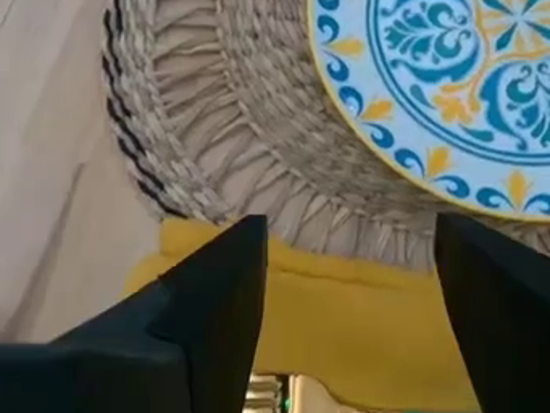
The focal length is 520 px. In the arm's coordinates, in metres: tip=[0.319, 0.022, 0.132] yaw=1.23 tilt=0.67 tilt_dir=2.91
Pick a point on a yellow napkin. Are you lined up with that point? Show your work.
Yellow napkin: pixel (357, 329)
Going straight down, the gripper lands at: (359, 281)
Error right in the image ≈ -0.002 m
Error up in the image ≈ -0.020 m
Image right, in the arm's axes = (cos(yaw), sin(yaw)) = (cos(1.23), sin(1.23)) = (0.334, 0.942)
Image up, in the arm's axes = (-sin(yaw), cos(yaw)) = (-0.942, 0.334)
Move = error right × image right + error up × image up = -0.002 × (0.334, 0.942) + (-0.020) × (-0.942, 0.334) = (0.018, -0.009) m
Goal = tip + move = (0.319, 0.022) + (0.018, -0.009) = (0.337, 0.013) m
Length of the move = √(0.018² + (-0.009)²) = 0.02012 m
Lined up (within 0.02 m)? 0.02012 ≥ 0.02, so no
